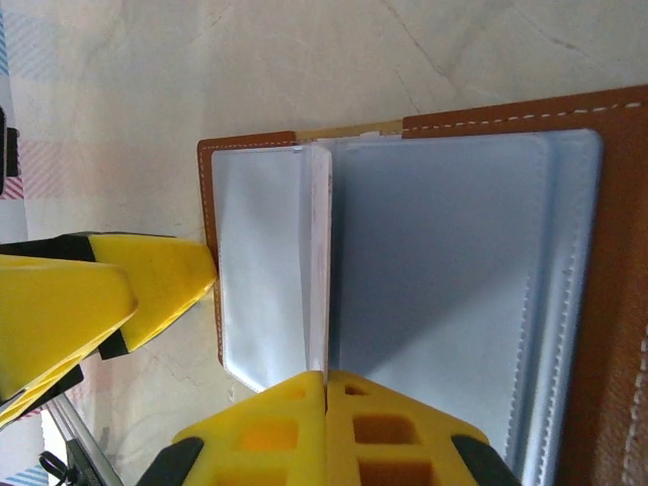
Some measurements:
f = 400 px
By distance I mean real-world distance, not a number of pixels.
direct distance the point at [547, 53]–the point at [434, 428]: 3 inches
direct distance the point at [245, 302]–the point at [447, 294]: 3 inches
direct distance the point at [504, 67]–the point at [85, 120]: 13 inches
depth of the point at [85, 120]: 12 inches
